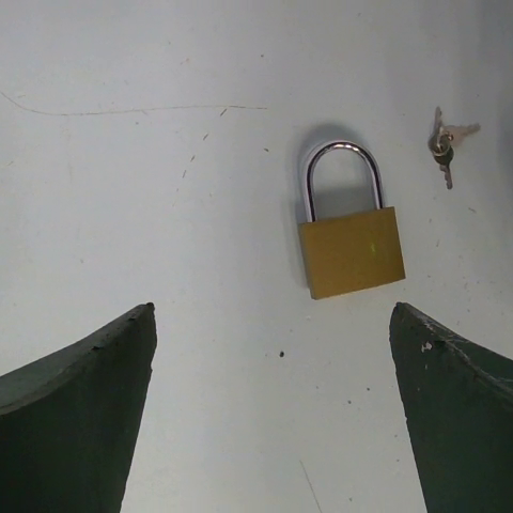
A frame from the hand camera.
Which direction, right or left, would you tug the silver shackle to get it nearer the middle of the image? Left
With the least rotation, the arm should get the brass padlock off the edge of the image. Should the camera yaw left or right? Left
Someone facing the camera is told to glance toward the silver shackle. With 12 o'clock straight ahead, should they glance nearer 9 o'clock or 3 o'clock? 9 o'clock
